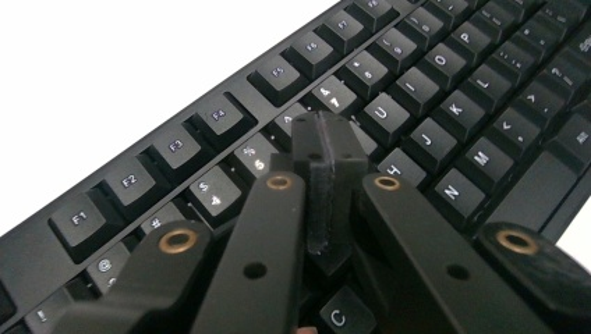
What's the range from the camera to the keyboard at x=431, y=84?
A. 2.6 cm
B. 11.9 cm
C. 7.2 cm
D. 4.4 cm
B. 11.9 cm
Could you figure out which of the point at x=71, y=163 and the point at x=333, y=298 is farther away?
A. the point at x=333, y=298
B. the point at x=71, y=163
B. the point at x=71, y=163
Tell me the distance between the point at x=32, y=152 and the keyboard at x=431, y=84.
A. 23.5 cm
B. 16.6 cm
C. 11.7 cm
B. 16.6 cm
Let me know whether the point at x=438, y=145 is farther from the camera than 30 cm.
A. Yes
B. No
B. No
What is the distance between the point at x=120, y=210 and the point at x=438, y=145, measured point to point?
A. 22.2 cm
B. 8.0 cm
C. 11.2 cm
D. 15.8 cm
C. 11.2 cm
What's the z-distance of the point at x=159, y=116 from the camera?
A. 25.7 cm
B. 94.8 cm
C. 49.4 cm
D. 13.4 cm
D. 13.4 cm
Hey, which is nearer the camera, the point at x=120, y=210 or the point at x=32, y=152?
A. the point at x=120, y=210
B. the point at x=32, y=152
A. the point at x=120, y=210
The point at x=566, y=249 is how far from the camera?
A. 5.7 cm
B. 2.8 cm
C. 1.3 cm
D. 11.7 cm
D. 11.7 cm
